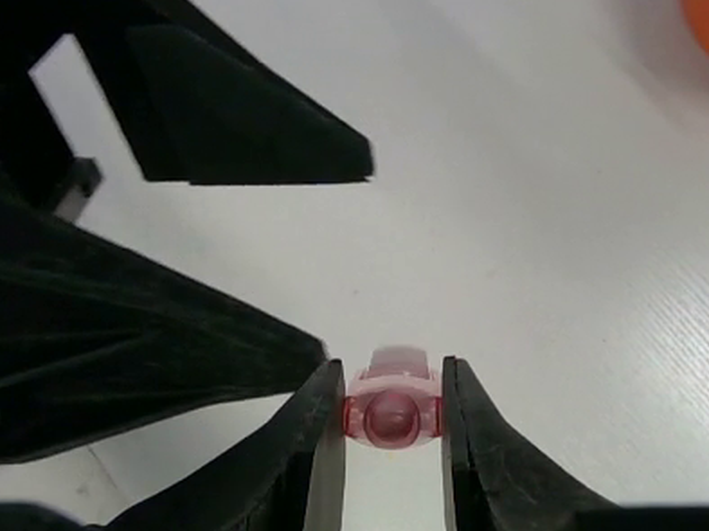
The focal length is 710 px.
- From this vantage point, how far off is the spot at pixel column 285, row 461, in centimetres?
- It's about 9.2 centimetres away.
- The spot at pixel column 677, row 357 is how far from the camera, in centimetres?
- Depth: 38.6 centimetres.
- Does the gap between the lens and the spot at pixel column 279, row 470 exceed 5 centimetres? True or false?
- true
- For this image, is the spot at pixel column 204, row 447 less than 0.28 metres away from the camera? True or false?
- false
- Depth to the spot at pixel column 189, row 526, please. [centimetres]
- Around 6.8 centimetres.
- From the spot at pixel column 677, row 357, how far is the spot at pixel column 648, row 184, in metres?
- About 0.103 metres.
